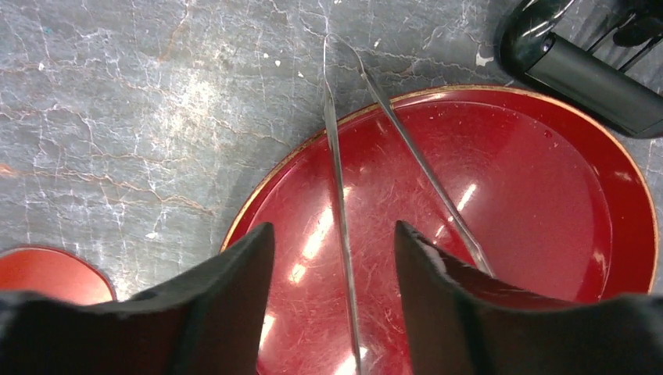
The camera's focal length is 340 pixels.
**Question:** Estimate how far from the lens the spot at pixel 27,40 is.
A: 39 mm
B: 170 mm
C: 355 mm
D: 81 mm
**Answer:** B: 170 mm

**Question:** How far does the spot at pixel 56,336 lie from the point of view of this shot?
A: 72 mm
B: 38 mm
**Answer:** B: 38 mm

**Question:** Between the spot at pixel 109,55 and the spot at pixel 144,266, which is nearer the lens?
A: the spot at pixel 109,55
B: the spot at pixel 144,266
**Answer:** A: the spot at pixel 109,55

**Question:** Depth reading at the spot at pixel 619,36?
A: 357 mm
B: 182 mm
**Answer:** B: 182 mm

**Question:** distance camera the spot at pixel 159,63
A: 110 mm
B: 179 mm
C: 67 mm
**Answer:** B: 179 mm

